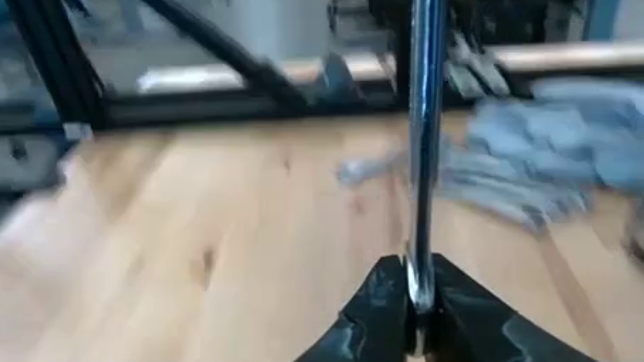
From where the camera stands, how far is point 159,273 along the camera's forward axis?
320mm

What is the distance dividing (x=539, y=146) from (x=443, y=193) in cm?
9.6

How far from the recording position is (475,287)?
0.279ft

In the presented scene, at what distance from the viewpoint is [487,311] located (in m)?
0.07

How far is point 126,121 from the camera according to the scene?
51.1 cm

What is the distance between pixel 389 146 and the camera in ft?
1.42

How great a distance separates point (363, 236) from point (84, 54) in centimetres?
35.9

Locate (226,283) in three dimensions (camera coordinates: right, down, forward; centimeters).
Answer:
(-6.1, 6.6, 30.4)

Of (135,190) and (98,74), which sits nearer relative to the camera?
(135,190)

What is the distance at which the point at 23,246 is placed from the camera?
0.36 metres

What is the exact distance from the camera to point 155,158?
46.1 cm

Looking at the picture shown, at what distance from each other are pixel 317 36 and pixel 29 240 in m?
2.91

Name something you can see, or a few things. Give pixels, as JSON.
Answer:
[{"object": "silver wrench", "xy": [419, 92]}]

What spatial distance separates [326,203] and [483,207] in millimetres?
120

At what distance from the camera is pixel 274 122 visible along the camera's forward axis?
0.50 m

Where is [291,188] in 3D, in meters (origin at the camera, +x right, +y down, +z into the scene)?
(-0.024, 0.006, 0.391)

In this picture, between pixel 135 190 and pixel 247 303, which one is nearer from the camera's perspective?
pixel 247 303

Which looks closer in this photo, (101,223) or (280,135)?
(101,223)
